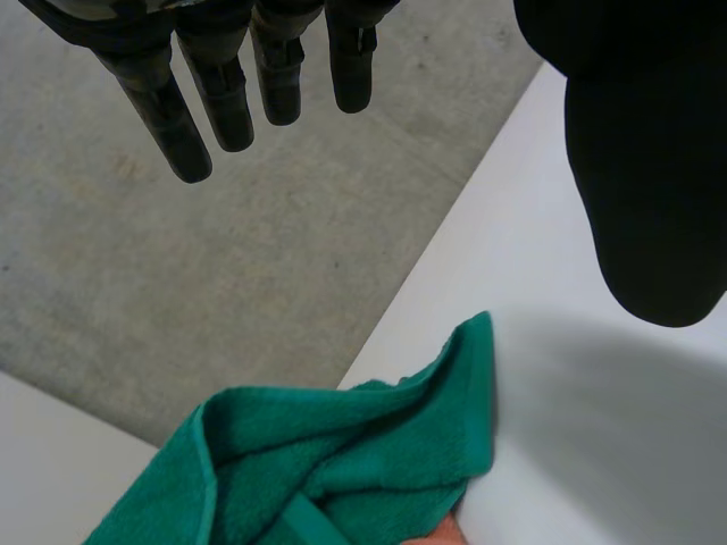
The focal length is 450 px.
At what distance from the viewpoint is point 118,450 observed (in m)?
0.584

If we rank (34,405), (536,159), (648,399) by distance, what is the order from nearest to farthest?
(648,399)
(536,159)
(34,405)

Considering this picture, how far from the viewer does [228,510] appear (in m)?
0.261

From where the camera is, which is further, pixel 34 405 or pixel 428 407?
pixel 34 405

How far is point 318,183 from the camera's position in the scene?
25.09 inches

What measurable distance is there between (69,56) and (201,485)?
0.575 m

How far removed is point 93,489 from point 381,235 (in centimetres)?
48.0

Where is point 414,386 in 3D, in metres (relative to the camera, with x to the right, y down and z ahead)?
(0.036, 0.080, 0.322)

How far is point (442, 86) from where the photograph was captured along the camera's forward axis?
0.651 metres

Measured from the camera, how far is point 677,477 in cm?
18.4

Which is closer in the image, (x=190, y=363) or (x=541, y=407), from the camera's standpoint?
(x=541, y=407)

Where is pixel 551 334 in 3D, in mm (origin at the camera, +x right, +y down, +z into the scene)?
(126, 39, 300)

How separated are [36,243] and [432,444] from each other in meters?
0.581

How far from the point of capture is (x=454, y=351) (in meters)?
0.369

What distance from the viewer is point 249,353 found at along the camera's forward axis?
0.650 meters

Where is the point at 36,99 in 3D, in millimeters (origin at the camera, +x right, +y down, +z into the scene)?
(-418, -226, 563)

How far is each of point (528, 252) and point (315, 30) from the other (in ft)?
1.456

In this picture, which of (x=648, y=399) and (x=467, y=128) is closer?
(x=648, y=399)

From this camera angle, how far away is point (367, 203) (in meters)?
0.653

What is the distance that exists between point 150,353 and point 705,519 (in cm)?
62.9

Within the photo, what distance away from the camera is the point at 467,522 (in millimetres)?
270

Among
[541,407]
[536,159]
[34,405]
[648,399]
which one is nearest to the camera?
[648,399]

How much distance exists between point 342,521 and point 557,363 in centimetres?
16.4
